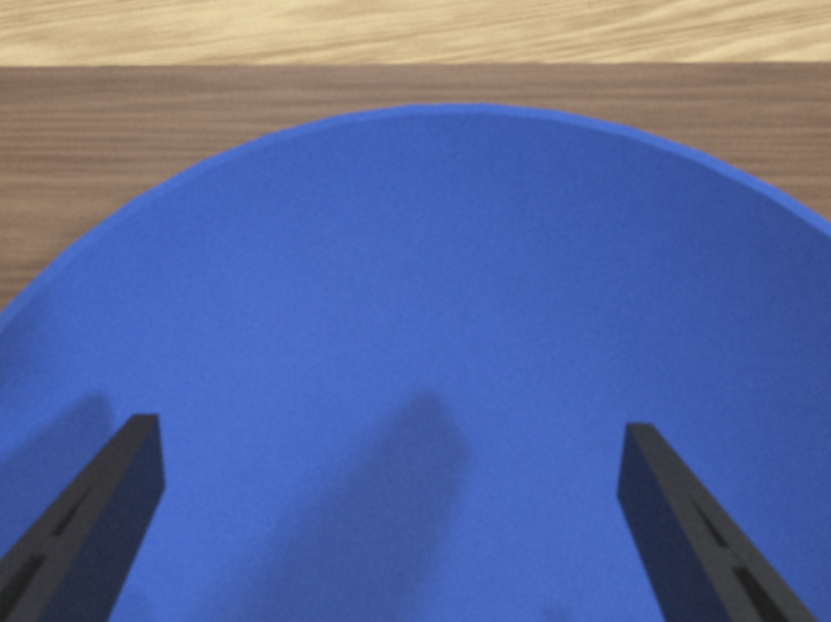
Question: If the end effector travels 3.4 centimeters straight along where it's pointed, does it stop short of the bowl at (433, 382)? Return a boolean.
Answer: True

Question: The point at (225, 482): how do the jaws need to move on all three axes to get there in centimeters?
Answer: Left 3.5 centimeters / down 2.8 centimeters / forward 3.1 centimeters

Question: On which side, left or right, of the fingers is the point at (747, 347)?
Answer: Right

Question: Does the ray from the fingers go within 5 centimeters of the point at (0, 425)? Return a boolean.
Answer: False

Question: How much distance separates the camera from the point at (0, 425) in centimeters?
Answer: Approximately 13.5 centimeters

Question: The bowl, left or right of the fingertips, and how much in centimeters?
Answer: Right 0.9 centimeters

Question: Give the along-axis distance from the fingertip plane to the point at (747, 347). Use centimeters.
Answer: Approximately 3.7 centimeters

